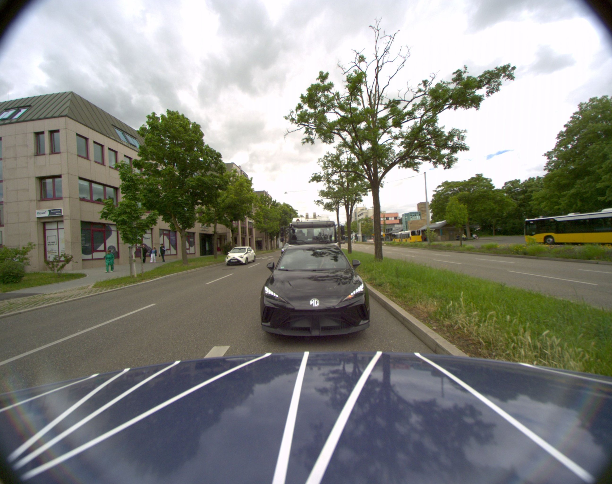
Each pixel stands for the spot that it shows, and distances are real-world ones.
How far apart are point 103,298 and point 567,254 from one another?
23.0 metres

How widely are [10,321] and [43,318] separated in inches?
21.4

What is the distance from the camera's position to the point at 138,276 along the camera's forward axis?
1238 centimetres

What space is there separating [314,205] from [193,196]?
10.9m

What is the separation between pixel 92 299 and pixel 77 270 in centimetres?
1249

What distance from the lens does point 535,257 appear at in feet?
47.0

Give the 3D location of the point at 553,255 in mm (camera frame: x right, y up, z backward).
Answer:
(15524, -698, -13545)

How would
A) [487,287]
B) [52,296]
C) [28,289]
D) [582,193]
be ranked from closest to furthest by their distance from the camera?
[487,287], [52,296], [28,289], [582,193]

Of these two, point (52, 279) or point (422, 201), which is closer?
point (52, 279)

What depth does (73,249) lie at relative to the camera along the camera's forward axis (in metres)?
15.4

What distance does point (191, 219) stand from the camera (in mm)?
16064

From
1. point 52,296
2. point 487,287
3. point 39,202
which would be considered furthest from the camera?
point 39,202

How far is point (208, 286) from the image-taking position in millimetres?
9183

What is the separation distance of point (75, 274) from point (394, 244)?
43.4 m

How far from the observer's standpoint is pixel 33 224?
51.2 ft

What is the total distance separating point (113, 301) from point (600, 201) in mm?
39491

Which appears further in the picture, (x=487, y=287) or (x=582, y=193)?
(x=582, y=193)

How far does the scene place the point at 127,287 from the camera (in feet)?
30.7

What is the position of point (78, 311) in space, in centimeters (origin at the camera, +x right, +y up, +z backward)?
(-643, -188, -603)

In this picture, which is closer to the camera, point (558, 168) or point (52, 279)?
point (52, 279)

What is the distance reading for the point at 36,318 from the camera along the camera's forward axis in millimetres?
5544

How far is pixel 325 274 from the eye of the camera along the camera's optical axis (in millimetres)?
5151

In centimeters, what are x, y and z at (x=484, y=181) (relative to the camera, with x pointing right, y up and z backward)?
(3160, 1120, -3827)
